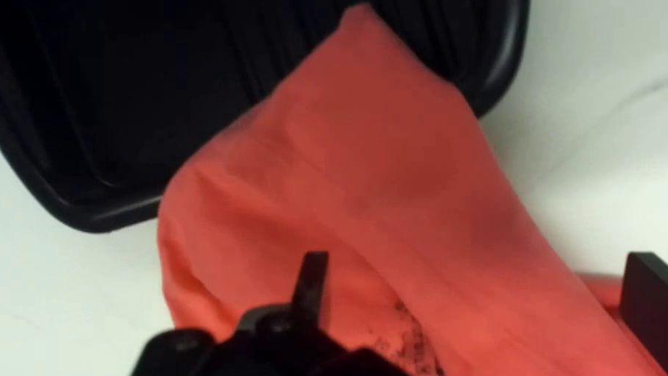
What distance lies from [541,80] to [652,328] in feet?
0.39

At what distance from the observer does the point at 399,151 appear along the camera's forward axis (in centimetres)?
20.5

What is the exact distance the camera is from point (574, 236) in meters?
0.23

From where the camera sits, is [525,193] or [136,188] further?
[136,188]

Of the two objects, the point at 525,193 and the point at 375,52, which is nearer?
the point at 375,52

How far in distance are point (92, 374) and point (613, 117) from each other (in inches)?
12.66

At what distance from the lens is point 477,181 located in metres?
0.20

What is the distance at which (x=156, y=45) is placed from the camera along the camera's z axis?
0.27 m

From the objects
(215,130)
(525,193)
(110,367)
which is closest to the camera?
(525,193)

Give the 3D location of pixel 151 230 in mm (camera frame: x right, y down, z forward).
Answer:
(-98, 23, 298)

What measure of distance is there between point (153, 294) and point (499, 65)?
222 millimetres

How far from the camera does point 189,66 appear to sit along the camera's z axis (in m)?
0.26

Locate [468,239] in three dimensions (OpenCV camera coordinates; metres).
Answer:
(0.051, 0.020, 0.202)

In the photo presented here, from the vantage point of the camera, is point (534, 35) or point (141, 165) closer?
point (534, 35)

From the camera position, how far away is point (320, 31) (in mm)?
240

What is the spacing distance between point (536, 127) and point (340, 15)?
97 mm

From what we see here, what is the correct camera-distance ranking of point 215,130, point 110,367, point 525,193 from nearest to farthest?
point 525,193
point 215,130
point 110,367

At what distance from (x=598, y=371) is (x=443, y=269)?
0.230ft

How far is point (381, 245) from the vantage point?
0.676 feet

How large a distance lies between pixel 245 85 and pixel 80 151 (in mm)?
98

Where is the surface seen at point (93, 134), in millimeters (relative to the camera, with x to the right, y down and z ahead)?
(-123, -28, 289)

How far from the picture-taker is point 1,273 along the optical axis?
33.7 centimetres

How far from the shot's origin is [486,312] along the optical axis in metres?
0.20
